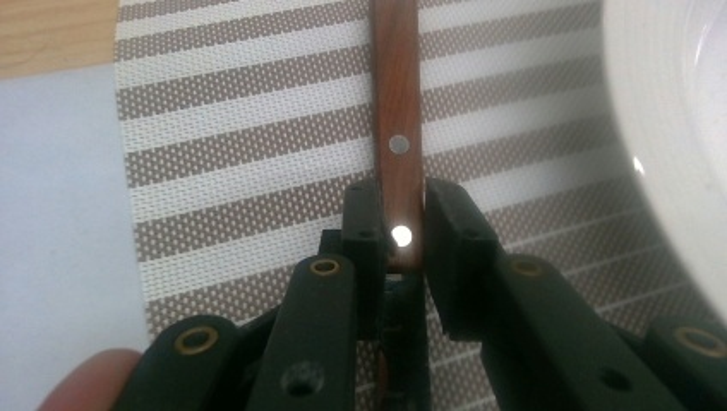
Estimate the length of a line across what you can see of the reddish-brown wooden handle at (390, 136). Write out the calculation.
Real span ~ 1.3 cm
Opposite edges: (374, 137), (420, 135)
Span in pixels = sqrt((420 - 374)**2 + (137 - 135)**2) = 46 px
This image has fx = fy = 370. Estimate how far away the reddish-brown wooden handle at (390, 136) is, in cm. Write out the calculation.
Depth = focal length * real span / span in pixels = 370 * 1.3 / 46 = 10.5 cm
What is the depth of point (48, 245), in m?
0.105
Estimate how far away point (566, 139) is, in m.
0.124
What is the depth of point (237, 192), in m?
0.112
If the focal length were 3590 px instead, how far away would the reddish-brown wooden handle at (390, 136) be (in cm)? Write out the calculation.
Depth = focal length * real span / span in pixels = 3590 * 1.3 / 46 = 101.5 cm
